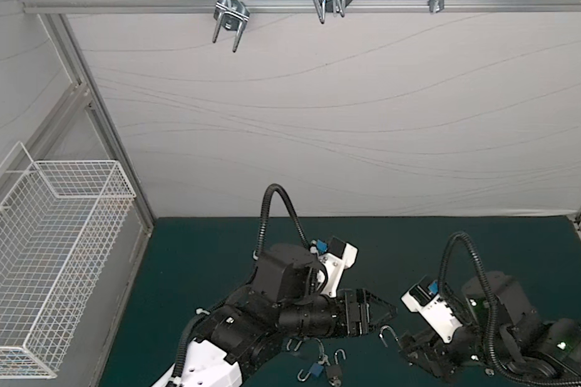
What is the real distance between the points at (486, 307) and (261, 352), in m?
0.271
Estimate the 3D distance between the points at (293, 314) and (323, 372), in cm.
37.7
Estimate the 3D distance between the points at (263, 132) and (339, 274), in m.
0.563
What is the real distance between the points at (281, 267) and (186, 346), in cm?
13.7
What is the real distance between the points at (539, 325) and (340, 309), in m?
0.259
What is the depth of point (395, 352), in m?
0.727
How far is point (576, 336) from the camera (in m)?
0.529
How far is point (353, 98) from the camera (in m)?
1.003
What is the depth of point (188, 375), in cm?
48.6
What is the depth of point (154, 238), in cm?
122.0
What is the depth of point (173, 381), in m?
0.477
